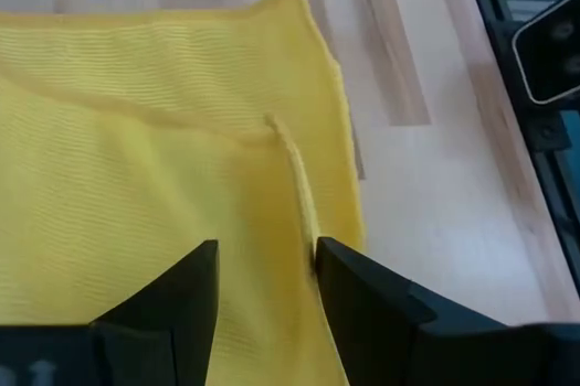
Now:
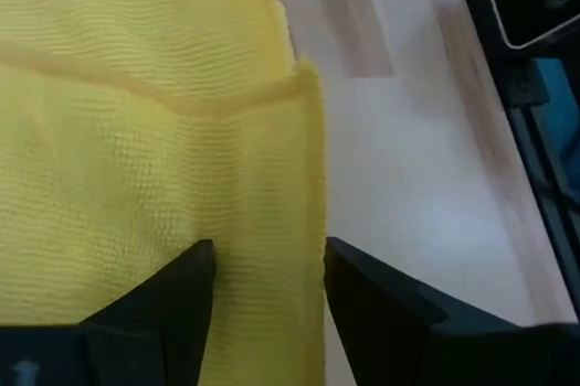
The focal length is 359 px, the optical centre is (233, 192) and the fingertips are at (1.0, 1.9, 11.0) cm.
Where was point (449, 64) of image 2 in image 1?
[479, 115]
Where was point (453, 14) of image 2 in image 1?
[484, 73]
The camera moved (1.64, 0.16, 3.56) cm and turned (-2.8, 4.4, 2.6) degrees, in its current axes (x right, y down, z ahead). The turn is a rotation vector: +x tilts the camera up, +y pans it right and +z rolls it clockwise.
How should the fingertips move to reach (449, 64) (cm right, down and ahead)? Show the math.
Match in image 1: (479, 115)
Lens distortion: small
Without the rotation = (479, 115) rotated by (2.8, -4.4, -2.6) degrees = (439, 90)
Shift in y = 90 - 64 = 26 px
Pixels from centre = 90 - 192 = -102 px
Depth = (focal length × move down - pixels from centre × move ahead) / shift = (359 × 0.16 - (-102) × 3.56) / 26 = (57.44 - (-363.12)) / 26 = 420.56 / 26 = 16.2 cm
Right of the camera ≈ 9.9 cm
Down from the camera ≈ -5.9 cm
Offset = (right, down, depth) - fingertips = (9.9, -5.9, 16.2) - (1.0, 1.9, 11.0) = (8.9, -7.8, 5.2) cm
Between the fingers? no
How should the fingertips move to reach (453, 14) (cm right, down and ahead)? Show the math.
Match in image 1: (484, 73)
Lens distortion: small
Without the rotation = (484, 73) rotated by (2.8, -4.4, -2.6) degrees = (443, 49)
Shift in y = 49 - 14 = 35 px
Pixels from centre = 49 - 192 = -143 px
Depth = (focal length × move down - pixels from centre × move ahead) / shift = (359 × 0.16 - (-143) × 3.56) / 35 = (57.44 - (-509.08)) / 35 = 566.52 / 35 = 16.2 cm
Right of the camera ≈ 10.1 cm
Down from the camera ≈ -8.1 cm
Offset = (right, down, depth) - fingertips = (10.1, -8.1, 16.2) - (1.0, 1.9, 11.0) = (9.1, -10.0, 5.2) cm
Between the fingers? no
